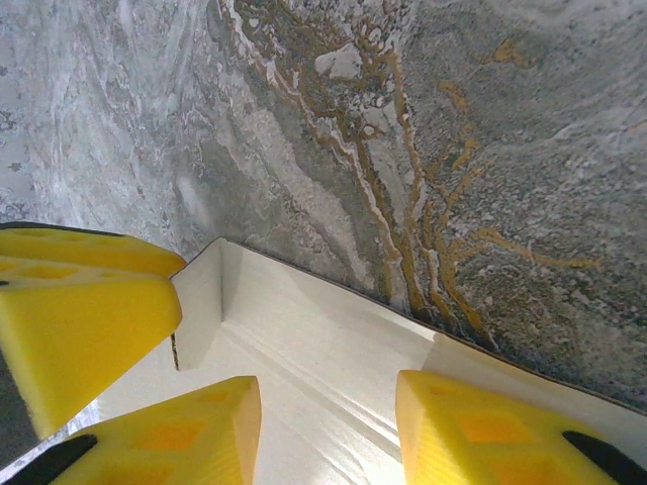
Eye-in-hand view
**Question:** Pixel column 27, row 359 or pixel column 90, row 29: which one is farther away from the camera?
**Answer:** pixel column 90, row 29

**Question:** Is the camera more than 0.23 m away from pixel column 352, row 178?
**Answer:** no

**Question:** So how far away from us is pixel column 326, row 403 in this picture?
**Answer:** 0.125 m

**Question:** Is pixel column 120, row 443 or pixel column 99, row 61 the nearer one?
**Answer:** pixel column 120, row 443

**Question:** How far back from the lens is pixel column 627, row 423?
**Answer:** 0.065 m

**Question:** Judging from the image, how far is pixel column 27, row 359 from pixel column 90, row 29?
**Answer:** 0.238 m

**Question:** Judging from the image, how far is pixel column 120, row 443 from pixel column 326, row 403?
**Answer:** 0.072 m

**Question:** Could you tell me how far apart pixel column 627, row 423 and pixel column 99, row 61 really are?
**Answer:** 0.290 m

